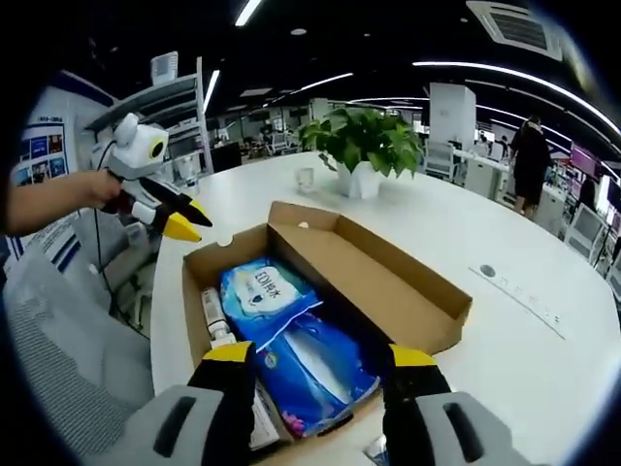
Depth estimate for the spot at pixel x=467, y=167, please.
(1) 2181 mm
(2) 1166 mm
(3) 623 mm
1
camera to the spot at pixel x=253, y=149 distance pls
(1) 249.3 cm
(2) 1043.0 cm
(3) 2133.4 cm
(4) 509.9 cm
4
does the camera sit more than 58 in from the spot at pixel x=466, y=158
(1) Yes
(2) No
1
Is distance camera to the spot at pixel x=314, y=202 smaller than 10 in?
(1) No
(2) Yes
1
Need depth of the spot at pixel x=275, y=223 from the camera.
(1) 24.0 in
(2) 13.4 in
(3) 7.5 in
2
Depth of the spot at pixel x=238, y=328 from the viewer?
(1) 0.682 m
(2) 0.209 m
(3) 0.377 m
2
